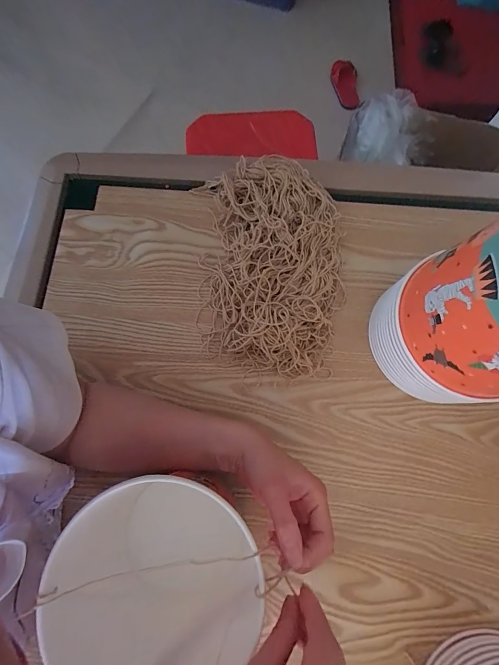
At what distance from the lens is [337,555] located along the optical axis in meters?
0.357

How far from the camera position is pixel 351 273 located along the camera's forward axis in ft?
1.411

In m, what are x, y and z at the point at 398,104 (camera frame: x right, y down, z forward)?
(0.327, -0.502, 0.702)

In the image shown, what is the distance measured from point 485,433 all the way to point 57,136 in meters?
0.858

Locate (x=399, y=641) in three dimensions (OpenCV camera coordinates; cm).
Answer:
(15.9, 32.7, 33.7)

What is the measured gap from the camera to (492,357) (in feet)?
0.800

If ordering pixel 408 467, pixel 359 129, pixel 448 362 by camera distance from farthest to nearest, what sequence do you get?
pixel 359 129 → pixel 408 467 → pixel 448 362

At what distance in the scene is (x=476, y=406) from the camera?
0.392m

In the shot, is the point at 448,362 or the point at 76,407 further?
the point at 76,407

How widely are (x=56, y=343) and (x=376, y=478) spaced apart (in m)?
0.383

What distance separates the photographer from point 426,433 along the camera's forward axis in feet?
1.263

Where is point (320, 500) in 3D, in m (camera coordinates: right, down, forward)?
(0.062, 0.148, 0.280)

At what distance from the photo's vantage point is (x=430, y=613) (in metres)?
0.343

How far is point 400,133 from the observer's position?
2.399ft

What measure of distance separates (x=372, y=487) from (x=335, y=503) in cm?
4.8

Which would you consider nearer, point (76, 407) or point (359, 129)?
point (76, 407)

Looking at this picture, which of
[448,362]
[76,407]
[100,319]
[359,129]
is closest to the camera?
[448,362]

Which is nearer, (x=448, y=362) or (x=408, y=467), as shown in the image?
(x=448, y=362)

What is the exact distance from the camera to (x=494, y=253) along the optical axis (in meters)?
0.222

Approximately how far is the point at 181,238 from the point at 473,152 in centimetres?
78.6

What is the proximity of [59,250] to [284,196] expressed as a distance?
1.066ft

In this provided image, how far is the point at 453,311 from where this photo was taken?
260 mm

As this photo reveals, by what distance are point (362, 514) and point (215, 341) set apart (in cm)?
26.7
